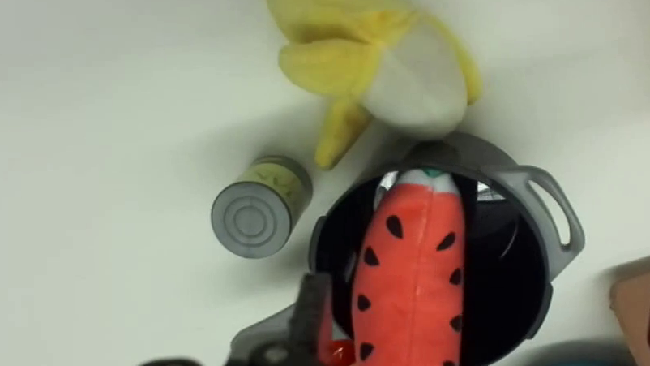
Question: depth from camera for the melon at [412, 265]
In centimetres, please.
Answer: 26.8

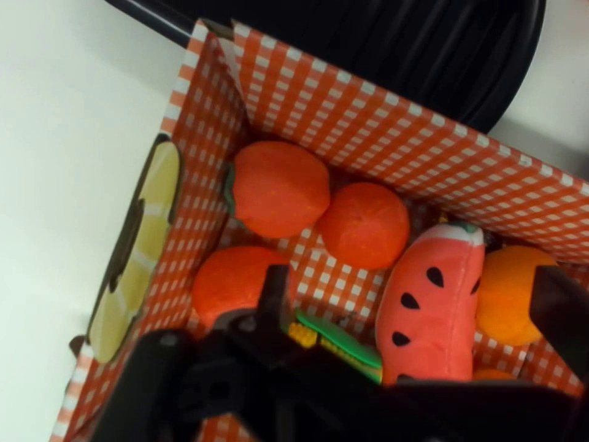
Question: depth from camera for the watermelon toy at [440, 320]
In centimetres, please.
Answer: 23.2

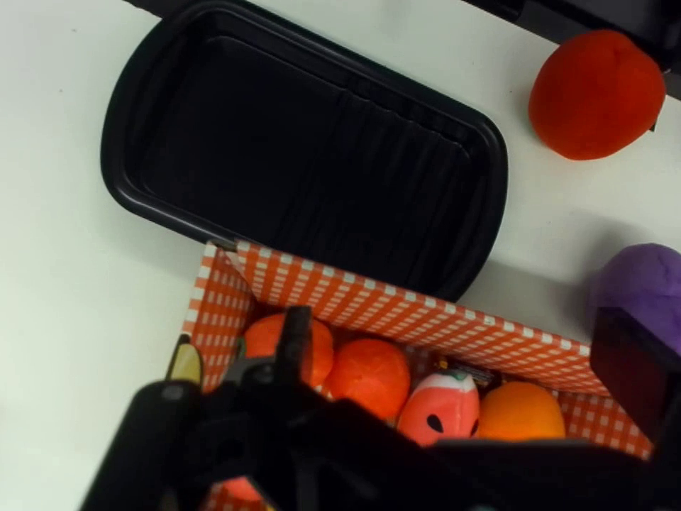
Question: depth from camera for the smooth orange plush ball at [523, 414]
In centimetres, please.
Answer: 31.3

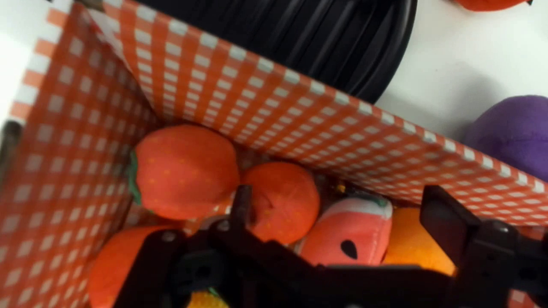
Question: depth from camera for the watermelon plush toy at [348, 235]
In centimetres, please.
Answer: 17.0

